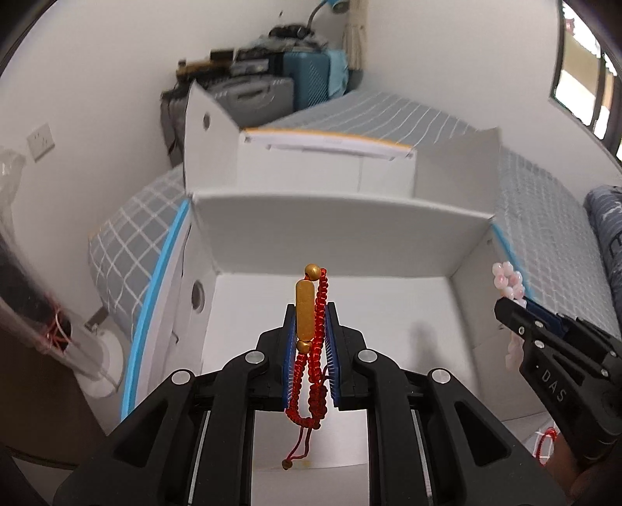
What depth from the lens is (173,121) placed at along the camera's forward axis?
54.8 centimetres

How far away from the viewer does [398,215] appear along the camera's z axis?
21.8 centimetres

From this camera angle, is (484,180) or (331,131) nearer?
(484,180)

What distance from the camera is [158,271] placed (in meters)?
0.142

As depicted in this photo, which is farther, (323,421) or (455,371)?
(455,371)

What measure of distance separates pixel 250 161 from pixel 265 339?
0.374 metres

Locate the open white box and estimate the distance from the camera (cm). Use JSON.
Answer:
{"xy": [342, 222], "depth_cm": 22.4}

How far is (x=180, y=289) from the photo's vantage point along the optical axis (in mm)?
176

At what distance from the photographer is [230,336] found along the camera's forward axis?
233mm

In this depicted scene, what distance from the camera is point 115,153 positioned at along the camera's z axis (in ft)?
1.730

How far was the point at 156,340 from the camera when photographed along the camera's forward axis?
0.128 m

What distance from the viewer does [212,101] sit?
22.4 cm

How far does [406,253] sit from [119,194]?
873 mm

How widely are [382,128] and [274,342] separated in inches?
33.01

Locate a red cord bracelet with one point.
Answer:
(316,350)

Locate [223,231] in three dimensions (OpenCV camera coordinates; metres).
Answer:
(-0.085, -0.024, 0.225)

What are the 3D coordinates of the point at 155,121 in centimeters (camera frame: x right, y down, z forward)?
(-52.3, -45.7, 59.2)

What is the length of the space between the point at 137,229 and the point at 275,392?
1.238 feet

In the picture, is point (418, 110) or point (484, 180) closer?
point (484, 180)
